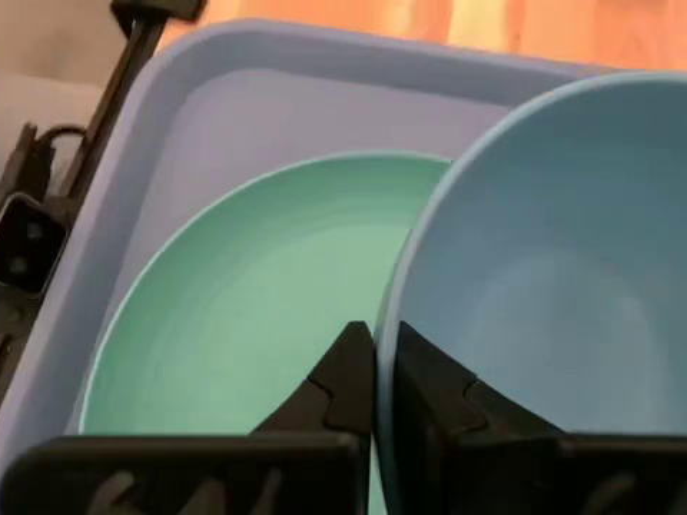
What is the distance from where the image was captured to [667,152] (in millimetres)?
117

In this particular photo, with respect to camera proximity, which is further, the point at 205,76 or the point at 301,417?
the point at 205,76

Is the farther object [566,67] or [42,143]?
[566,67]

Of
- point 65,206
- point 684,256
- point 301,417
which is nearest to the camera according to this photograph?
point 301,417

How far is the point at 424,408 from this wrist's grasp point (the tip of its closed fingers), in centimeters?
4.1

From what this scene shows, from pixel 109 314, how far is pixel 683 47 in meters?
0.367

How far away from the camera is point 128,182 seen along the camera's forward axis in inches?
9.25

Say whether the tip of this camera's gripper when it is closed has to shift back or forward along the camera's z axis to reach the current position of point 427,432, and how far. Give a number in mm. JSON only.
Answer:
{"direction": "back", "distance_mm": 42}

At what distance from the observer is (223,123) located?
266 mm

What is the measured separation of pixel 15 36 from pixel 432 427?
1433 millimetres

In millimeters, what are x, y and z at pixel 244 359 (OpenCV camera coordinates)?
(-48, 50, 221)

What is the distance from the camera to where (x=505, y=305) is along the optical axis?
13.0cm

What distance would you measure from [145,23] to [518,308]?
289 millimetres

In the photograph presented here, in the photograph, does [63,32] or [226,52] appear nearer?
[226,52]

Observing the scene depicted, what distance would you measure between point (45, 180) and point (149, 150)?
0.174ft

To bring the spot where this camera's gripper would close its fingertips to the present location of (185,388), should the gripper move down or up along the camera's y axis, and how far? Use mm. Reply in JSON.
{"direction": "down", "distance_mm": 42}

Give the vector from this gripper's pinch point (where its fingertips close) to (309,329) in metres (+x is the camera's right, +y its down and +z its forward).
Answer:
(-0.023, 0.016, 0.117)

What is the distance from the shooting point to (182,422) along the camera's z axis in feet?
0.677

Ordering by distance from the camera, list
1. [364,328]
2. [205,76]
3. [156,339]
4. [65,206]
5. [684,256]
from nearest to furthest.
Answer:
[364,328]
[684,256]
[156,339]
[65,206]
[205,76]

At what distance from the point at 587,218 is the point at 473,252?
3.5cm

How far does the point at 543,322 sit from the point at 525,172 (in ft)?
0.144

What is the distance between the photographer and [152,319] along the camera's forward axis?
0.212 metres

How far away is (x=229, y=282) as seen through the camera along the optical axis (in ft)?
0.756

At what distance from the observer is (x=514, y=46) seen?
0.944 feet

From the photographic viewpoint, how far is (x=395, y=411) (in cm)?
8.4

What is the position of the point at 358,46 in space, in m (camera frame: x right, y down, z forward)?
(0.008, -0.122, 0.268)

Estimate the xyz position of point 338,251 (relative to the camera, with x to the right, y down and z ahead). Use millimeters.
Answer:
(-3, -3, 241)
